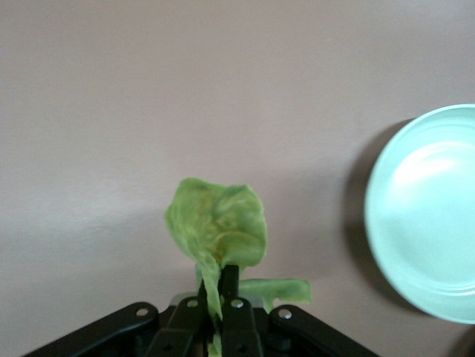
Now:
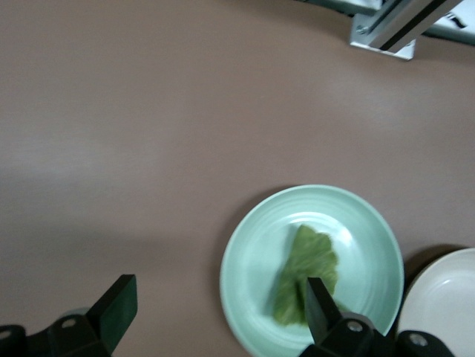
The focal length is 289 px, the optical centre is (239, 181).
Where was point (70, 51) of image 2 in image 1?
[134, 68]
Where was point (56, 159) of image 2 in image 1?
[169, 186]
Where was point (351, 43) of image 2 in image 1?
out of view
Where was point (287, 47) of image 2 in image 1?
out of view
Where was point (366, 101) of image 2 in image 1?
out of view
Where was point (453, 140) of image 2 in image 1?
out of view
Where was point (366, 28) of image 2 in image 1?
out of view
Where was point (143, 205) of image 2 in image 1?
[276, 199]
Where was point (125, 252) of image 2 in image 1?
[277, 254]
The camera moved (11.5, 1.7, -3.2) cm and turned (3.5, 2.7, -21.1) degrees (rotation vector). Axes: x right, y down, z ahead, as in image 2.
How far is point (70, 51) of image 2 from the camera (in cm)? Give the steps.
Same point in image 1: (134, 68)
Lens distortion: small
With the camera's turn undone = (134, 68) rotated by (-3.5, -2.7, 21.1) degrees = (166, 54)
Shift in x = 166 − 70 = 96 px
Pixels from centre = 166 − 239 = -73 px
Depth = (focal length × move right − pixels from centre × move ahead) / shift = (289 × 11.5 − (-73) × (-3.2)) / 96 = (3323.5 − 233.6) / 96 = 3089.9 / 96 = 32.2 cm
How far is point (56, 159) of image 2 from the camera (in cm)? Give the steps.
Same point in image 1: (169, 186)
Lens distortion: small
With the camera's turn undone = (169, 186) rotated by (-3.5, -2.7, 21.1) degrees = (154, 175)
Shift in x = 154 − 56 = 98 px
Pixels from centre = 154 − 239 = -85 px
Depth = (focal length × move right − pixels from centre × move ahead) / shift = (289 × 11.5 − (-85) × (-3.2)) / 98 = (3323.5 − 272) / 98 = 3051.5 / 98 = 31.1 cm
